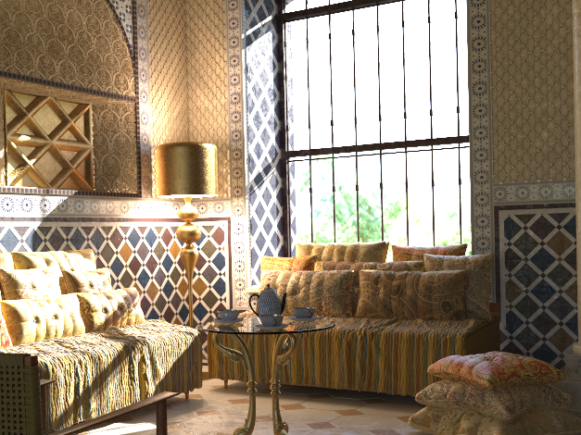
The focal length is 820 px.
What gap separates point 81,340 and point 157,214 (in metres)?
2.95

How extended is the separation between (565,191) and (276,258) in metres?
3.24

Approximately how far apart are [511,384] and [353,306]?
269cm

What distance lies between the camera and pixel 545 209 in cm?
870

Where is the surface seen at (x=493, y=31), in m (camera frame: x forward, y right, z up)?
(8.97, 2.12, 1.96)

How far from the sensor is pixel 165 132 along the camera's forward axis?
10317 mm

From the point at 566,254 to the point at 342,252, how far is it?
236 centimetres

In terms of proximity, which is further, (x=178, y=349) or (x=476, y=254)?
(x=476, y=254)

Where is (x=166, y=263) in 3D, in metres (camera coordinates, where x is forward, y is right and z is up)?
(10.25, -1.57, -0.58)

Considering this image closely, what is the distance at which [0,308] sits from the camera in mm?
6916

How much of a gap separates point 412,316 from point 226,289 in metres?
2.84

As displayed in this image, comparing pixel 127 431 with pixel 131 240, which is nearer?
pixel 127 431

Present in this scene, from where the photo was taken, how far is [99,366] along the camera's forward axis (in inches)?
278

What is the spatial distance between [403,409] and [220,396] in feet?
6.39

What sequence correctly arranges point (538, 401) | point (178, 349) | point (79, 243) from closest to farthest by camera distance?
point (538, 401), point (178, 349), point (79, 243)

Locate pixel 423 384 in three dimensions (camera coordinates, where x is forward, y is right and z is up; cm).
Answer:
(788, 126, -159)

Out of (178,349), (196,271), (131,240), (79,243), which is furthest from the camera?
(196,271)

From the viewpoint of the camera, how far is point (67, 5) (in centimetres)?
880

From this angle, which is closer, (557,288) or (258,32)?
(557,288)

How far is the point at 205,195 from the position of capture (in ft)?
33.4

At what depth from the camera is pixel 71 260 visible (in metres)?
8.33

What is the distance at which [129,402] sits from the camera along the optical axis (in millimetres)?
7376

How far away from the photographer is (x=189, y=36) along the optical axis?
10.8 m
